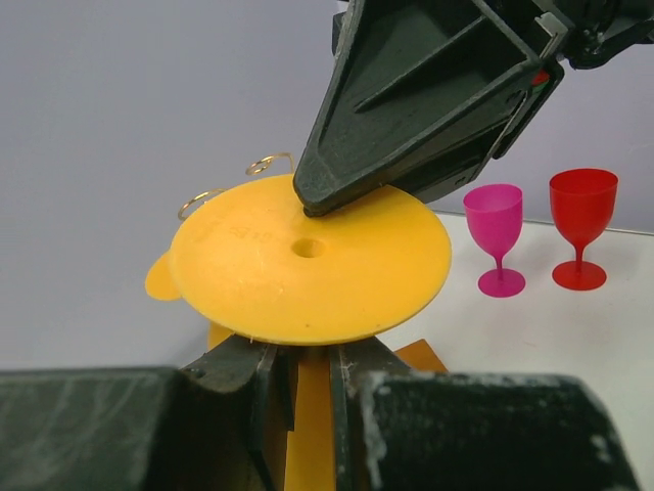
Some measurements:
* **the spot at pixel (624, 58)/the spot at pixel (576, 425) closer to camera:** the spot at pixel (576, 425)
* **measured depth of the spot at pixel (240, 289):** 90 millimeters
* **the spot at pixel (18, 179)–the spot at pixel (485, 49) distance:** 607 millimeters
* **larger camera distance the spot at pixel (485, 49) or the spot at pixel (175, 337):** the spot at pixel (175, 337)
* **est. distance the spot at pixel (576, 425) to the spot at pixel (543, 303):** 657 millimeters
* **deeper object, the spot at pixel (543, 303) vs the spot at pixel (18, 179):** the spot at pixel (543, 303)
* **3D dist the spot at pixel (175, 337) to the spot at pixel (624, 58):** 874 millimeters
